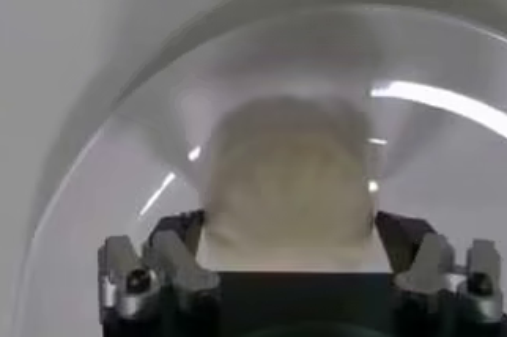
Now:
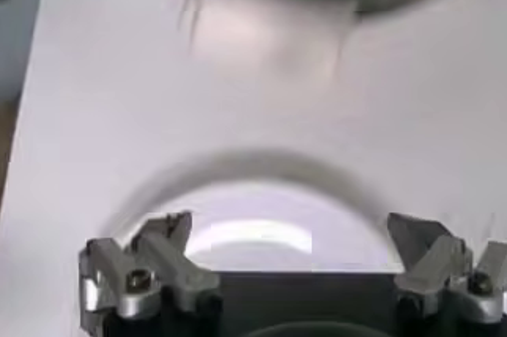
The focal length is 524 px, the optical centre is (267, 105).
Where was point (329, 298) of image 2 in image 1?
on the gripper
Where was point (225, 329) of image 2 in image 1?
on the gripper
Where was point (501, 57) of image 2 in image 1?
out of view
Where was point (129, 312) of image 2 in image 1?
on the gripper
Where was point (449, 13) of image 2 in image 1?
out of view
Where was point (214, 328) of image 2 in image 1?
on the gripper
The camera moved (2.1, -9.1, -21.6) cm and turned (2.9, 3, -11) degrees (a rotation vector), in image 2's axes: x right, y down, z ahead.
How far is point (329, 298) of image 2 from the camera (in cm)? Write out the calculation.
Same point in image 1: it moves with the camera, so can't triangulate
Estimated depth ≈ 15.3 cm
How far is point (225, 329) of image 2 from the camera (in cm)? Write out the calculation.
Same point in image 1: it moves with the camera, so can't triangulate
Estimated depth ≈ 13.8 cm
